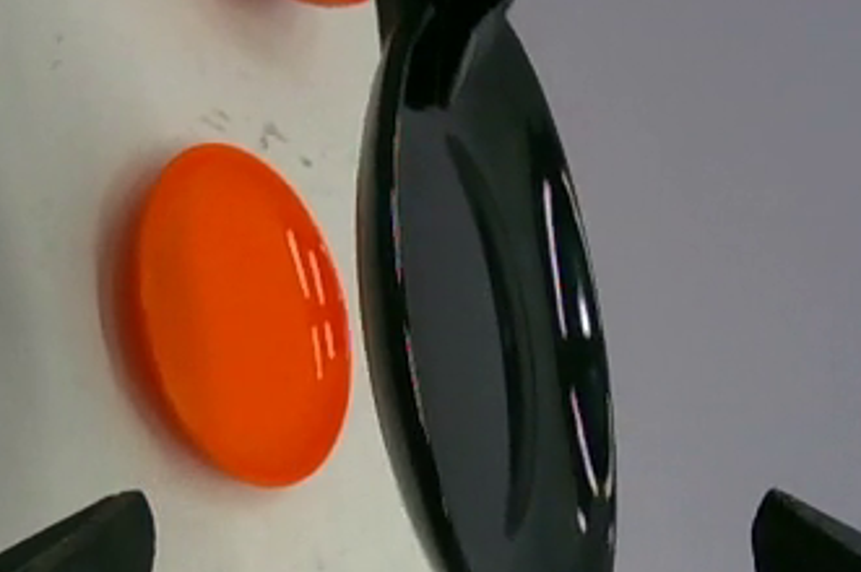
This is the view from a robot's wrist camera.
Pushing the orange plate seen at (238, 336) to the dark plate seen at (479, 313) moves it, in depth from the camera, closer
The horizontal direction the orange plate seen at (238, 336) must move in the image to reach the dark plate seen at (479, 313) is right.
